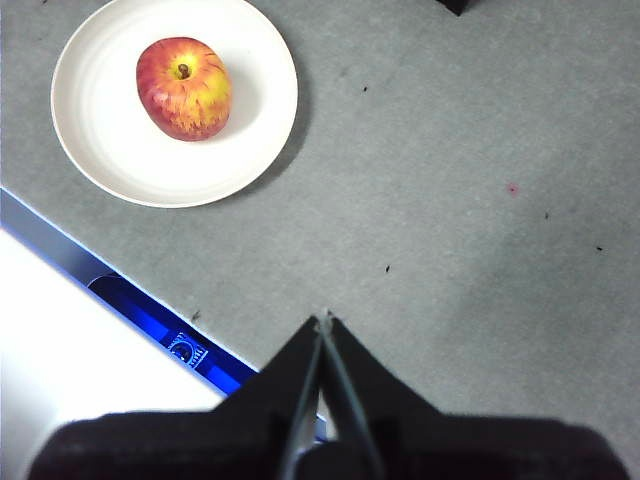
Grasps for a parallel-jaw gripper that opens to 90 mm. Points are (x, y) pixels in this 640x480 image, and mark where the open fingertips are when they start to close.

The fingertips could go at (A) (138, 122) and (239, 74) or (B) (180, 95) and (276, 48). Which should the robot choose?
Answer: A

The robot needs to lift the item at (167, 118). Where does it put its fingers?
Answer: [[135, 118], [241, 73]]

